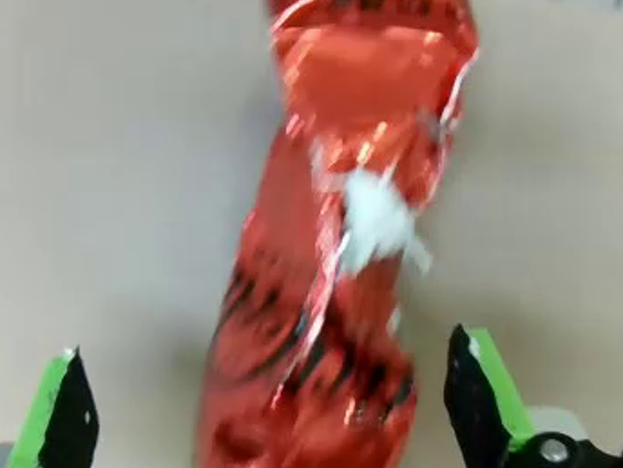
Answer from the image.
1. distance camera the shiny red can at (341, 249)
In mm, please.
Approximately 141mm.
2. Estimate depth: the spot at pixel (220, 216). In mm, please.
Approximately 190mm.
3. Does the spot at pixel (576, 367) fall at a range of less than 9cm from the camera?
no
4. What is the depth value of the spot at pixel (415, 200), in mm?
Approximately 151mm.
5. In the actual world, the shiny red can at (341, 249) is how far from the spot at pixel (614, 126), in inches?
They're about 3.9in apart.
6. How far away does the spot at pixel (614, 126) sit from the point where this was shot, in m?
About 0.181m from the camera.
